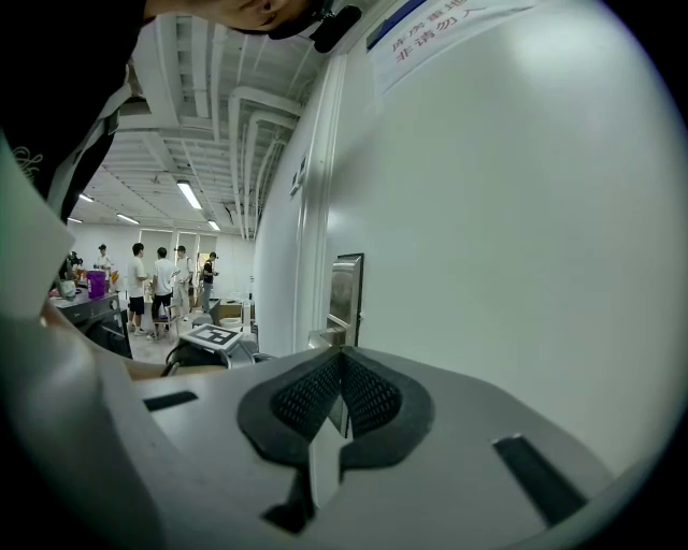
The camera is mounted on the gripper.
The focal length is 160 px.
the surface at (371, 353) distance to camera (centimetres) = 9.0
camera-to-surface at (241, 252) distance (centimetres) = 356.8
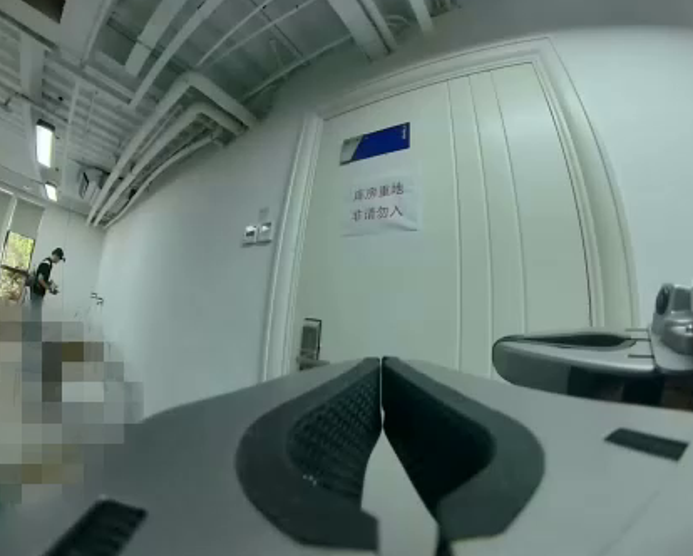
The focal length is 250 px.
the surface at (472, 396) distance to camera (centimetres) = 7.3
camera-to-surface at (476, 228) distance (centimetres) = 60.5
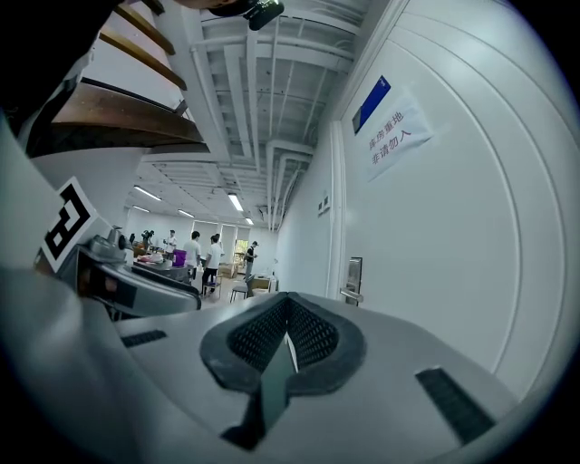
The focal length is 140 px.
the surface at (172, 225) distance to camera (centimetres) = 402.6
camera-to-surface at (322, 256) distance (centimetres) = 83.9
